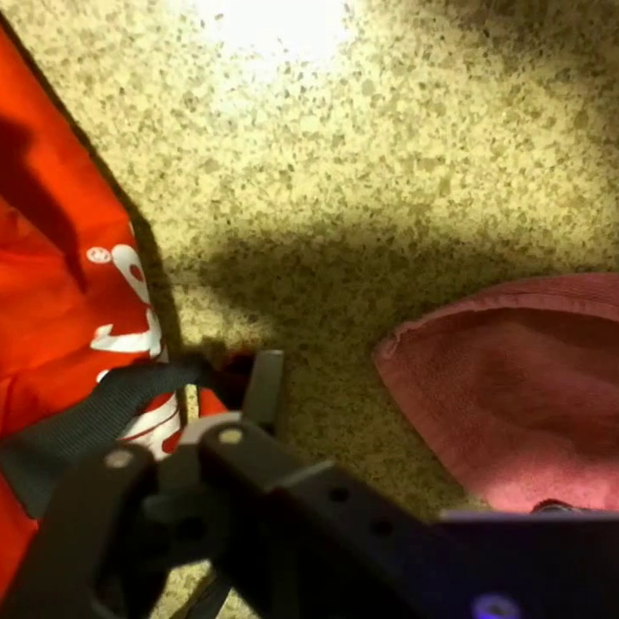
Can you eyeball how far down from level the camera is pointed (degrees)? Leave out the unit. 72
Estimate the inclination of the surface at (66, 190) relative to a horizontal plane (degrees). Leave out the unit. 42
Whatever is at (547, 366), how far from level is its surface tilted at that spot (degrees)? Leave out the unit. 9
